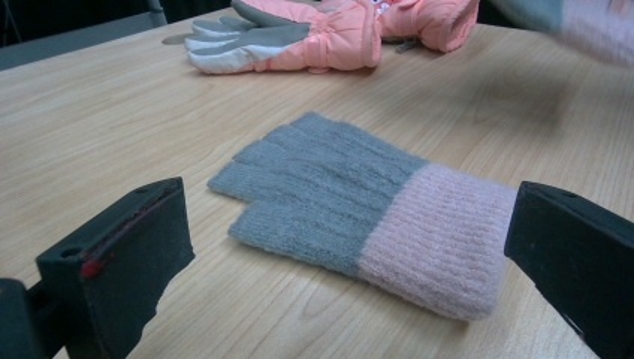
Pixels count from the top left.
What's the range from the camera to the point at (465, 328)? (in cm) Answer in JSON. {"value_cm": 12.5}
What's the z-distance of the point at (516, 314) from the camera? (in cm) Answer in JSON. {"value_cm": 12.8}
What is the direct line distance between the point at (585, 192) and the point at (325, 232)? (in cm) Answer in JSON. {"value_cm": 14.9}
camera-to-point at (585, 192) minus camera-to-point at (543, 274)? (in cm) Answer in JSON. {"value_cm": 10.1}
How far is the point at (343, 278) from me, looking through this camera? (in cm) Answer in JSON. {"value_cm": 14.4}
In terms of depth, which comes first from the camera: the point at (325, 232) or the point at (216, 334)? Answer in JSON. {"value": "point at (216, 334)"}
